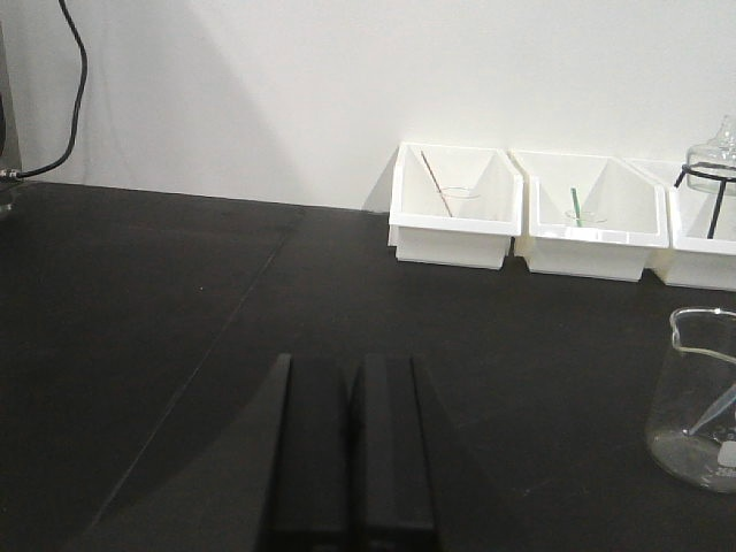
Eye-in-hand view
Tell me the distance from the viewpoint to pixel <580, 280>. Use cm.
68.2 cm
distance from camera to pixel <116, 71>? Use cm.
86.0 cm
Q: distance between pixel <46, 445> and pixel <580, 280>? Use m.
0.570 m
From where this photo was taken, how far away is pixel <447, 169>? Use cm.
85.2 cm
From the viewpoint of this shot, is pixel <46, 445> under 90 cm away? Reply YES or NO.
YES
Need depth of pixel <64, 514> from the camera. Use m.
0.315 m
